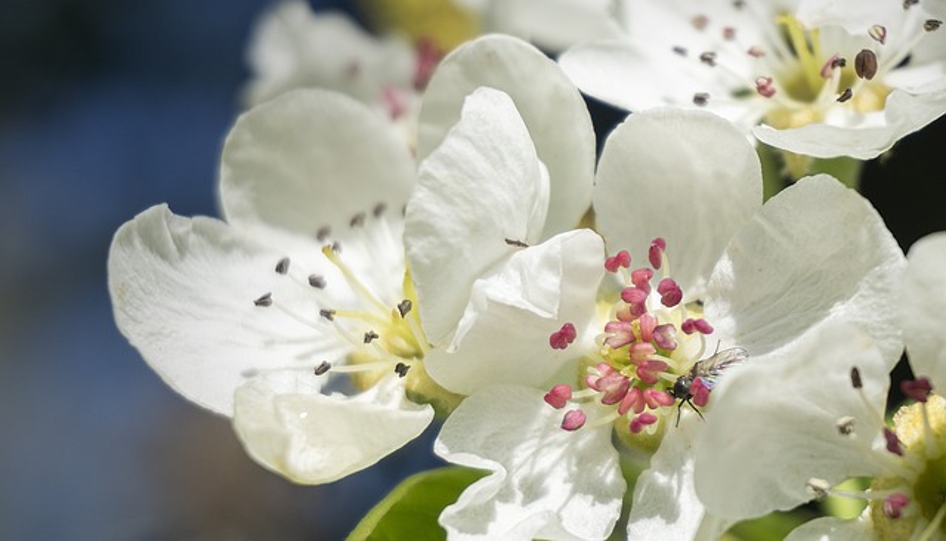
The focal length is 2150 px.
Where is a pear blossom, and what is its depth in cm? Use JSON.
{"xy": [340, 272], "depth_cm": 14.8}
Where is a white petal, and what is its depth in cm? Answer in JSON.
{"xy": [470, 207], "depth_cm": 12.4}
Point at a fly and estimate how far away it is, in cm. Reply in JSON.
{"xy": [705, 376], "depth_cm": 12.8}
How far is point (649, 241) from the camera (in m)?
0.133
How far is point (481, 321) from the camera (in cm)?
12.5
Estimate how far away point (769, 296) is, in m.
0.128
